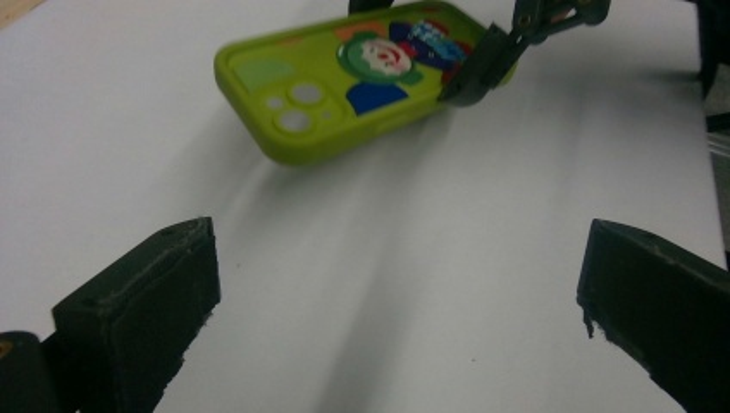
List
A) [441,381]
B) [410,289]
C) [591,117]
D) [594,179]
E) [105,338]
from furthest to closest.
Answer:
[591,117] → [594,179] → [410,289] → [441,381] → [105,338]

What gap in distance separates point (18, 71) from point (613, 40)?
0.458 metres

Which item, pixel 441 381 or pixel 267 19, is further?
pixel 267 19

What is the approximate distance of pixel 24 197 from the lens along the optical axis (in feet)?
0.671

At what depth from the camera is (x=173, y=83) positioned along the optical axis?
0.834 feet

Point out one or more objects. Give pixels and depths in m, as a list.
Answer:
- green case (345, 88): 0.173 m

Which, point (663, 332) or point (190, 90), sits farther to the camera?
point (190, 90)

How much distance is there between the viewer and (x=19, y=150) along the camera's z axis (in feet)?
0.718

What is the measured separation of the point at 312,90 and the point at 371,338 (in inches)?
4.77

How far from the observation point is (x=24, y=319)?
0.174 m

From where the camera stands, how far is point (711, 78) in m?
0.299

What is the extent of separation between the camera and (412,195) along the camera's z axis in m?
0.226

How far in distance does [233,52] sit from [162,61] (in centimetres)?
12.5

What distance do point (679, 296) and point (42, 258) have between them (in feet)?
0.828

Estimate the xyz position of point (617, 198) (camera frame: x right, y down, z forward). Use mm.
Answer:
(163, -5, 240)

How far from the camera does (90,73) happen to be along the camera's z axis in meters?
0.254

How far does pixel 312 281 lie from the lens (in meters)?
0.195

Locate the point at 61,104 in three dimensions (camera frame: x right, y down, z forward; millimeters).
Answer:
(-196, -66, 238)
